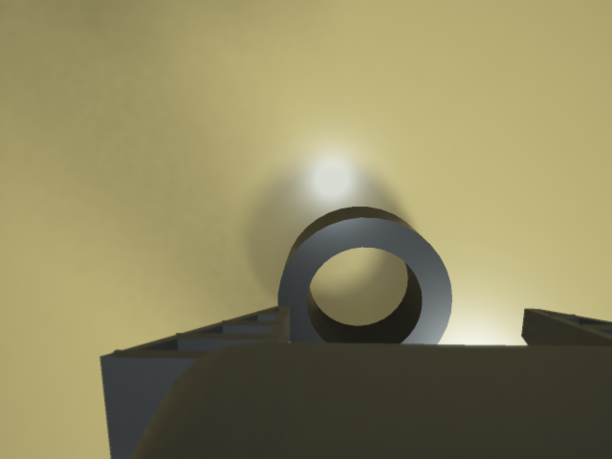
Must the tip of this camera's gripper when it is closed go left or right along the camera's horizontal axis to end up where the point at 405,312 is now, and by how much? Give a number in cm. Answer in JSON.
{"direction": "right", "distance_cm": 4.0}

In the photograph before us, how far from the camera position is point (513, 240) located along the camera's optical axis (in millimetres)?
312

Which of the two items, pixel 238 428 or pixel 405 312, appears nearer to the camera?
pixel 238 428

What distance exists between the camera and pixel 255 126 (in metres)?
0.303

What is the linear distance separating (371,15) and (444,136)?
3.81 inches

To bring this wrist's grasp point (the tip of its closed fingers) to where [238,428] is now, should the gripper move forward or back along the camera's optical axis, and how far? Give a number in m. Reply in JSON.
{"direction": "back", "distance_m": 0.090}

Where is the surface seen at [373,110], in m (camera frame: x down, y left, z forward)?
(-0.085, -0.048, 0.297)

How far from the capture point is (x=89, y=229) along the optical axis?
32.3 centimetres

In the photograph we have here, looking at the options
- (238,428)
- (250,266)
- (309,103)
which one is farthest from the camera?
(250,266)

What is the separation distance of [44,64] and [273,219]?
0.198 metres

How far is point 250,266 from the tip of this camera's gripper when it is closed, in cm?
20.3

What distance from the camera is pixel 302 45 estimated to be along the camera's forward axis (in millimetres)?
290

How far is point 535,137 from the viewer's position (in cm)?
29.7

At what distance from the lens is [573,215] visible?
307 millimetres

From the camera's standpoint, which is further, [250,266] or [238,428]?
[250,266]

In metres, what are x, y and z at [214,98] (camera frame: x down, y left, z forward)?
(-0.094, 0.065, 0.300)

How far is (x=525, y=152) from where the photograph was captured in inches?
11.78

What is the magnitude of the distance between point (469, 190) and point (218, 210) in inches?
7.37

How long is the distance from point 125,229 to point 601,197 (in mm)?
355

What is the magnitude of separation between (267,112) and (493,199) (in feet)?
0.581

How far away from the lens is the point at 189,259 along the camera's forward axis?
325 millimetres

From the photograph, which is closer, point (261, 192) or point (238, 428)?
point (238, 428)

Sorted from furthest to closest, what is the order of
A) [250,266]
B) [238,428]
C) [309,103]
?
[250,266], [309,103], [238,428]

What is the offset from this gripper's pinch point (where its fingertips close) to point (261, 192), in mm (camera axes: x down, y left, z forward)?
(-57, 66, 176)

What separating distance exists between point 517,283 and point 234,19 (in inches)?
11.13

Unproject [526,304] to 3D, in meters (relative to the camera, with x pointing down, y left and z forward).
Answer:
(0.058, -0.170, 0.322)

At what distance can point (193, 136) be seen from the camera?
0.306 m
